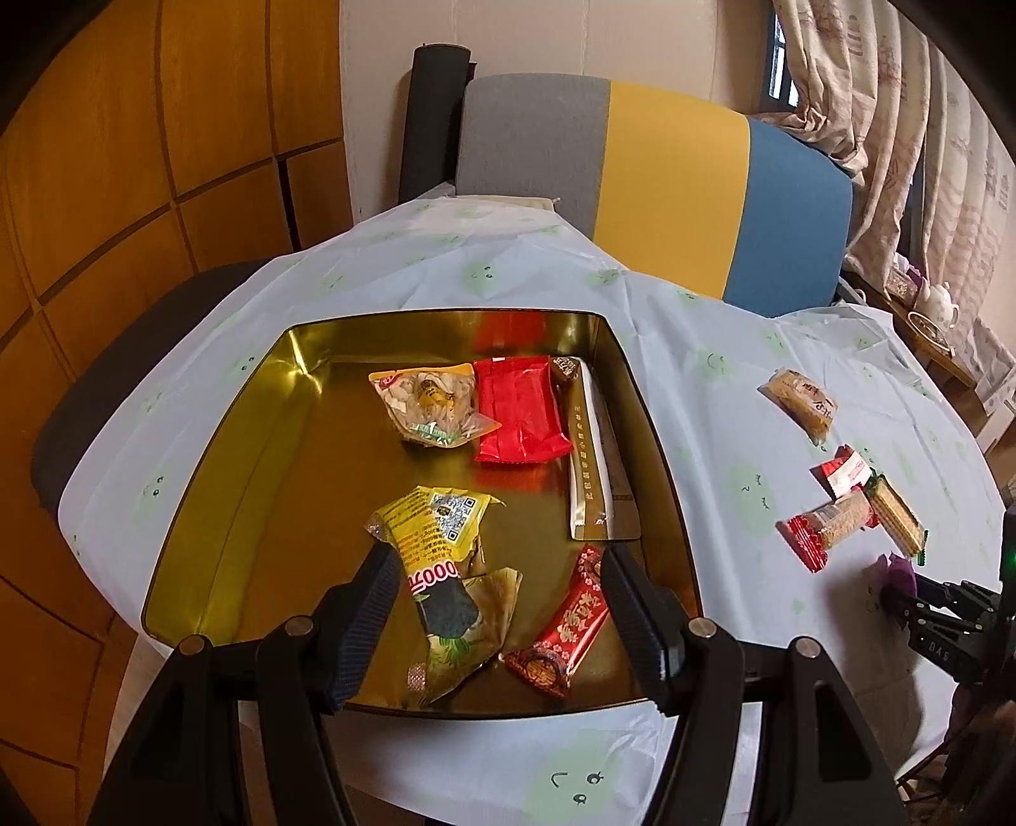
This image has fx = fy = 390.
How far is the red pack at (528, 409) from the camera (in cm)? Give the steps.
Real span ≈ 5.2 cm
Edge pixels: (480, 411), (557, 408)
Span in pixels = √((557 - 480)² + (411 - 408)²) = 77 px
Distance = focal length · real span / span in pixels = 390 · 5.2 / 77 = 26.3 cm
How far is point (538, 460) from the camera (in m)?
0.242
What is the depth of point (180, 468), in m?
0.252
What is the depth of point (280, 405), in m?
0.294
